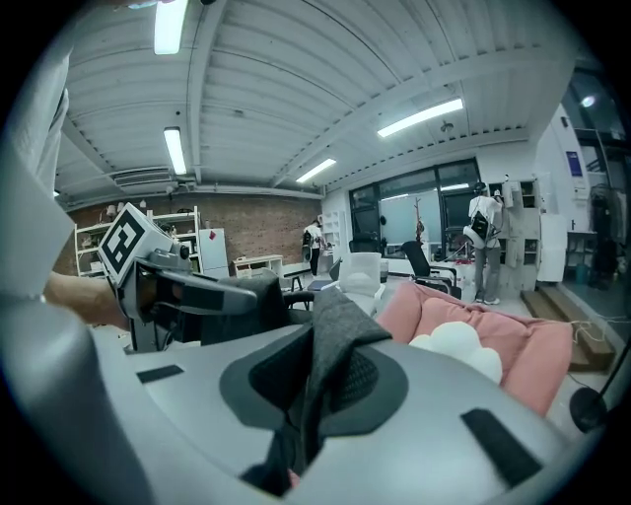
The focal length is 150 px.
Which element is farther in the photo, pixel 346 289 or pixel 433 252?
pixel 433 252

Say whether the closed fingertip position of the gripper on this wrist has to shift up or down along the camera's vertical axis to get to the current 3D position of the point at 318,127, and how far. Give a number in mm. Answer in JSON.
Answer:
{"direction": "up", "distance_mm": 2105}

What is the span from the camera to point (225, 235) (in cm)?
345.0

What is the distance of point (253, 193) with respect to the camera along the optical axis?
3.720 metres

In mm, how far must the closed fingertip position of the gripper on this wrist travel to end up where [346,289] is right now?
1647

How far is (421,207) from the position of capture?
10.324ft

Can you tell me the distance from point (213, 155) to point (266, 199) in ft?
6.540

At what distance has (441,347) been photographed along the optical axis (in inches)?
12.80

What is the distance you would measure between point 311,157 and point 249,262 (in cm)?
271.8

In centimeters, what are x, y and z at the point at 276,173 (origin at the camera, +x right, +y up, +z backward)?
(-112.6, 208.9, -358.9)

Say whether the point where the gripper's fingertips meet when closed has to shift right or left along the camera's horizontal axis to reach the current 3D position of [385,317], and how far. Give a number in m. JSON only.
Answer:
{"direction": "right", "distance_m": 0.277}

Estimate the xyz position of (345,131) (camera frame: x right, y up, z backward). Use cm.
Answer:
(40.3, 183.8, -189.1)

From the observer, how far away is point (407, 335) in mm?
485

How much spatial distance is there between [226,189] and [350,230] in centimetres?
369.8

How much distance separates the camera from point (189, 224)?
280.5 cm

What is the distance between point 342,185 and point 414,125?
2.746 m

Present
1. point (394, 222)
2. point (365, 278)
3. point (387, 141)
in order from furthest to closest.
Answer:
1. point (394, 222)
2. point (387, 141)
3. point (365, 278)

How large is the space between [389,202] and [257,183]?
3.781m

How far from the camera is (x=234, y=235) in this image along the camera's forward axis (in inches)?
141.34

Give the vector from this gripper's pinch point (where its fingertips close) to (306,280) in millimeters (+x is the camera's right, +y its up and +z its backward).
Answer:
(-362, -763, -4068)

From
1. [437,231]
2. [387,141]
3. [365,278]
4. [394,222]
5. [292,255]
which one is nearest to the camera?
[365,278]

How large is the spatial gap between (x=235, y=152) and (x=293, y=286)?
274.1 centimetres

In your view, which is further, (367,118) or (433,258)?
(433,258)

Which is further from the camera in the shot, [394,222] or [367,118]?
[394,222]

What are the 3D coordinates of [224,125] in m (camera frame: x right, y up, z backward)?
(-1.412, 1.882, -1.589)

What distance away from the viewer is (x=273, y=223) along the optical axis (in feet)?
14.029

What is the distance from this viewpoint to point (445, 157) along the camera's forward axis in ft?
7.335
